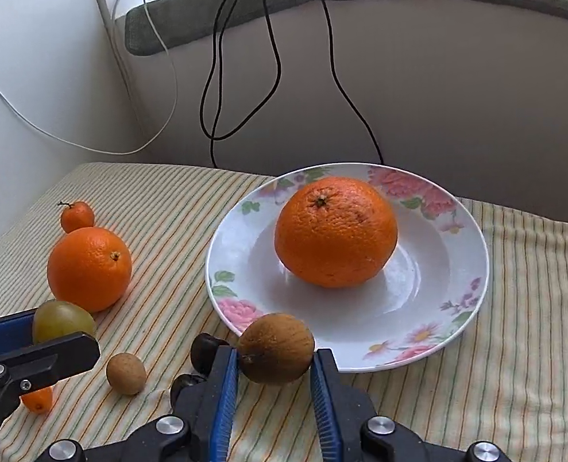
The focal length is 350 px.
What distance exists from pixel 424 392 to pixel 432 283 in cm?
6.9

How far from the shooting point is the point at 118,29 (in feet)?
1.52

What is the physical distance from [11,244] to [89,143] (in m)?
0.22

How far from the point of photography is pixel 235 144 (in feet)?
1.72

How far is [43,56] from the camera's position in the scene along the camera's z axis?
0.38m

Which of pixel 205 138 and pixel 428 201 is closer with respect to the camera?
pixel 428 201

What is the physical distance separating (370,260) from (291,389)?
0.09m

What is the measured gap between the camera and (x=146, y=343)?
0.22 metres

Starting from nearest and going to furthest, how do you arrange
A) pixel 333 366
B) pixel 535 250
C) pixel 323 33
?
pixel 333 366
pixel 535 250
pixel 323 33

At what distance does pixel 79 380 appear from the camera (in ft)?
0.65

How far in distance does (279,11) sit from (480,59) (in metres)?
0.23

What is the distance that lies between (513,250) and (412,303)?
106mm

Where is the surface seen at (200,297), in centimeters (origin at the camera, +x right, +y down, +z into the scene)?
(-6.0, 4.7, 24.3)

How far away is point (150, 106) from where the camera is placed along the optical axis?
542 mm

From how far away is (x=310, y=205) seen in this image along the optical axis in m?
0.20

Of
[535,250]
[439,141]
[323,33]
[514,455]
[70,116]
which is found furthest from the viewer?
[70,116]

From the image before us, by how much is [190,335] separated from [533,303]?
235 millimetres

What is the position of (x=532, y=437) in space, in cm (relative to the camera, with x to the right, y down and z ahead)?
(13.6, 10.5, 13.0)

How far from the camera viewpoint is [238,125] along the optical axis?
494 mm

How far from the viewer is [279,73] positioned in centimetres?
42.0

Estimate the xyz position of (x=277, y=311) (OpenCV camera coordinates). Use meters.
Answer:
(-0.004, 0.049, 0.211)

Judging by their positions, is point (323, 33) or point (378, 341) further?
point (323, 33)

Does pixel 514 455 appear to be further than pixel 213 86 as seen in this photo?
No
